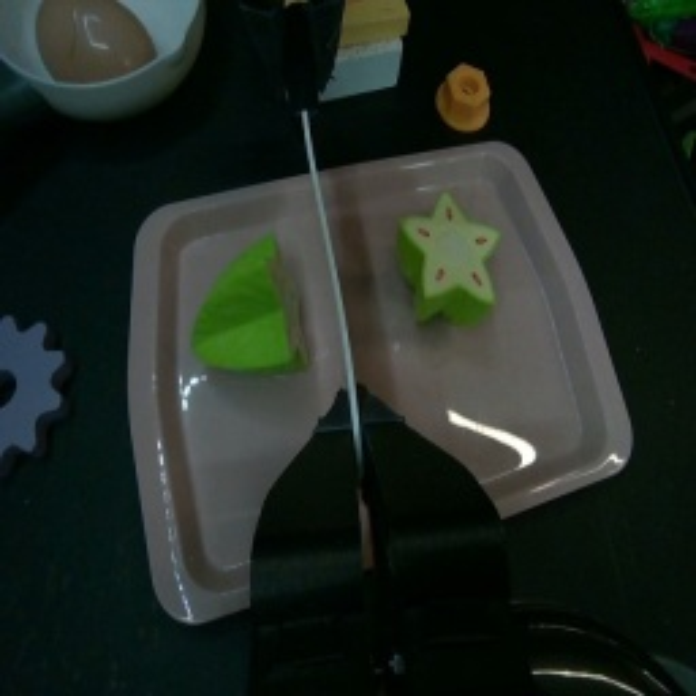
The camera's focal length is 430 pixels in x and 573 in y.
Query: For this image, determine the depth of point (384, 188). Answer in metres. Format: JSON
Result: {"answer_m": 0.218}
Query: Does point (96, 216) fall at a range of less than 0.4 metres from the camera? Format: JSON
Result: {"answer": true}
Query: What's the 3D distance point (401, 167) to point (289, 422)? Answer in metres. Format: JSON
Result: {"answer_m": 0.114}
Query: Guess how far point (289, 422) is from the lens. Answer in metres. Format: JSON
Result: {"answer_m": 0.180}
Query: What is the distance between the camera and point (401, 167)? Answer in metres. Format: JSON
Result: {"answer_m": 0.219}
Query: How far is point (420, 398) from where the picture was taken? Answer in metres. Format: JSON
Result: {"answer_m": 0.188}
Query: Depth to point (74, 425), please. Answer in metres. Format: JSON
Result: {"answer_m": 0.177}
